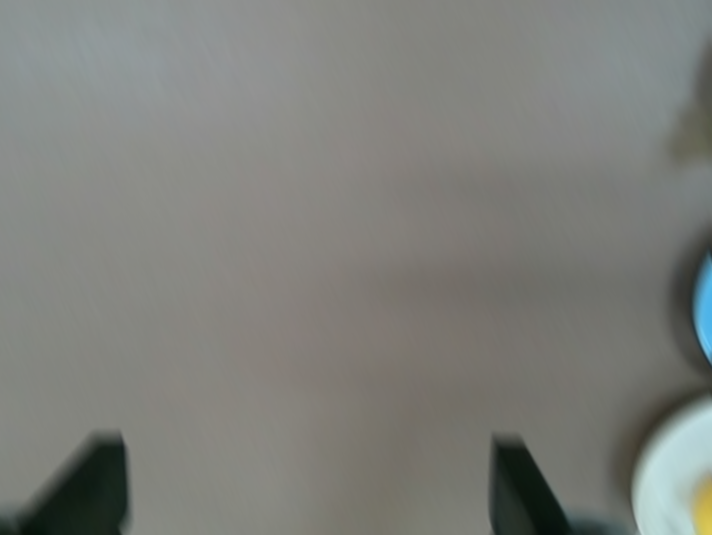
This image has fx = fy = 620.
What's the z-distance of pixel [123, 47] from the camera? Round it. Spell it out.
Twenty-two inches

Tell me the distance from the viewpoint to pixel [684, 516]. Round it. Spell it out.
Twenty-eight inches

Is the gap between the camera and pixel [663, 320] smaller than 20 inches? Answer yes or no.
No

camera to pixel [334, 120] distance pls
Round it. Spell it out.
Twenty-three inches

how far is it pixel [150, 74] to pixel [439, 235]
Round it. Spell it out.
Twelve inches

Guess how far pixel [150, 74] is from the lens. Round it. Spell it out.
Twenty-two inches

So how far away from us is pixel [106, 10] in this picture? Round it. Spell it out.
Twenty-two inches

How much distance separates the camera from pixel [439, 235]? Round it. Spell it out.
Twenty-four inches

